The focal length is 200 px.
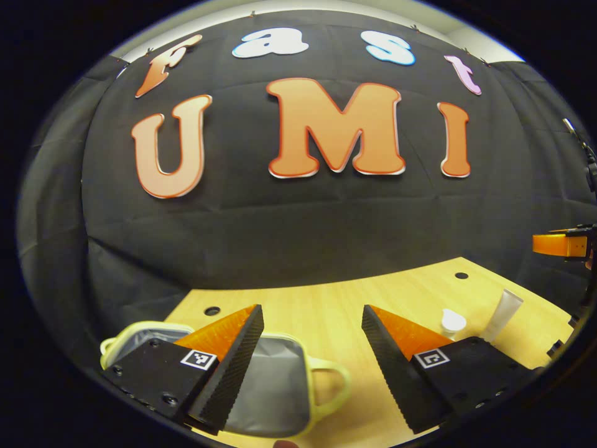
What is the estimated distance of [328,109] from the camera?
461mm

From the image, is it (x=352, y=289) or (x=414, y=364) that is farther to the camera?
(x=352, y=289)

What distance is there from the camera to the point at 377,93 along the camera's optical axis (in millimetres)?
439

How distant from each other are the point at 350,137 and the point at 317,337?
594 mm

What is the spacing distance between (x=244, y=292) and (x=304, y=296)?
0.215m

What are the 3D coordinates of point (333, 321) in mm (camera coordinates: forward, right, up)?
(462, 89, -292)

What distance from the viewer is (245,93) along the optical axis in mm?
439

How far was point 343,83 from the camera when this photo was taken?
0.438m

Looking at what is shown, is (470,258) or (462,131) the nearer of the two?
(462,131)

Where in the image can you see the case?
(275, 392)

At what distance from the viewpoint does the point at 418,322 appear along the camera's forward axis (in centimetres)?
38.6

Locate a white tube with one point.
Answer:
[504, 314]

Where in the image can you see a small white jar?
[453, 322]

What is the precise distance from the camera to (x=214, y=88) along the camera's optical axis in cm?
43.0

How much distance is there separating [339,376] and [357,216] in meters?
0.480

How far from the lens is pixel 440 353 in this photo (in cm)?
5.5

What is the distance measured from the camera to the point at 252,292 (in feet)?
2.095

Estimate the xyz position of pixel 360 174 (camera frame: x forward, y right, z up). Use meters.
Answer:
(0.526, 0.175, 0.160)

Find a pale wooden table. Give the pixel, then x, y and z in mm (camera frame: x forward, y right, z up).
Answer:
(312, 305), at (548, 39, -275)

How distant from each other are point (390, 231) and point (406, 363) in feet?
1.902
